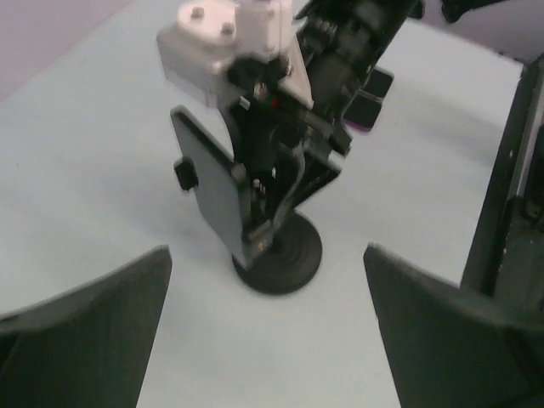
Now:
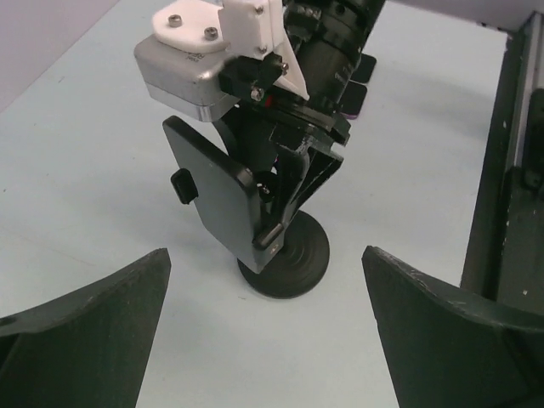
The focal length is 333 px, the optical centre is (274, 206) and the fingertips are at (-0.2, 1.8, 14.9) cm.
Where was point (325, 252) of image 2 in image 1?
[318, 254]
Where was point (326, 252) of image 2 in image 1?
[319, 254]
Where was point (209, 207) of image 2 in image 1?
[207, 199]
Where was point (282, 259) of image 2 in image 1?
[275, 258]
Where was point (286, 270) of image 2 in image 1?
[278, 269]
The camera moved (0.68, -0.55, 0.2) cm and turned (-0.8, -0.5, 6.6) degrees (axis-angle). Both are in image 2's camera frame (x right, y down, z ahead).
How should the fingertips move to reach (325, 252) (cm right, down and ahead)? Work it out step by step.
In image 1: (318, 254)
Lens distortion: small
Without the rotation = (318, 254) rotated by (0.8, 0.5, -6.6) degrees = (326, 244)
Parallax in y = 244 - 252 = -8 px, too small to triangulate
Depth by eye: about 40.4 cm
Right of the camera = (x - centre x) * depth / focal length = (325 - 274) * 40.4 / 333 = 6.2 cm
Down from the camera = (y - centre y) * depth / focal length = (252 - 206) * 40.4 / 333 = 5.6 cm
From the fingertips = (right, down, depth) - fingertips = (6.2, 5.6, 40.4) - (-0.2, 1.8, 14.9) = (6.4, 3.8, 25.5) cm
Is that point where the fingertips would close? no
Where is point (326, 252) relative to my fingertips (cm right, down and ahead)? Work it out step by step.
In image 1: (319, 254)
Lens distortion: small
Without the rotation = (319, 254) rotated by (0.8, 0.5, -6.6) degrees = (327, 244)
Parallax in y = 244 - 252 = -8 px, too small to triangulate
Depth by eye: about 40.5 cm
Right of the camera = (x - centre x) * depth / focal length = (326 - 274) * 40.5 / 333 = 6.3 cm
Down from the camera = (y - centre y) * depth / focal length = (252 - 206) * 40.5 / 333 = 5.6 cm
From the fingertips = (right, down, depth) - fingertips = (6.3, 5.6, 40.5) - (-0.2, 1.8, 14.9) = (6.5, 3.8, 25.6) cm
Is that point where the fingertips would close? no
